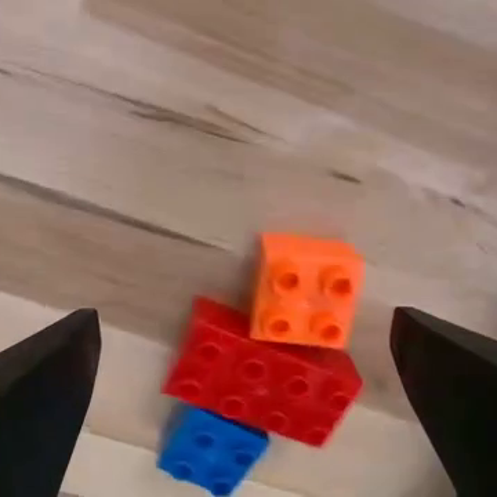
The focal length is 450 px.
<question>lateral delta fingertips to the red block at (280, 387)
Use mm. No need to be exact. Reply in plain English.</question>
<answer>It's 14 millimeters to the right.</answer>
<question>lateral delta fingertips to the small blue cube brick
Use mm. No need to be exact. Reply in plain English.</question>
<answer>It's 8 millimeters to the left.</answer>
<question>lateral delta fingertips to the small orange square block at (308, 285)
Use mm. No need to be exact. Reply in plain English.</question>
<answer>It's 21 millimeters to the right.</answer>
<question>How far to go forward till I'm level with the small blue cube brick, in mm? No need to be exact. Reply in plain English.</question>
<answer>About 35 millimeters along the axis.</answer>
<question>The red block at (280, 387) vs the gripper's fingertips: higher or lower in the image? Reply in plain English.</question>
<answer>In the image, the red block at (280, 387) appears lower than the gripper's fingertips.</answer>
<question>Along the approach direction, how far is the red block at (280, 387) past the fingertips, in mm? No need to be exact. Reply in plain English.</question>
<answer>Close to 33 millimeters.</answer>
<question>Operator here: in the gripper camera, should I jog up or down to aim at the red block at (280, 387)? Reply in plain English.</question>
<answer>It has to go down to point at the red block at (280, 387).</answer>
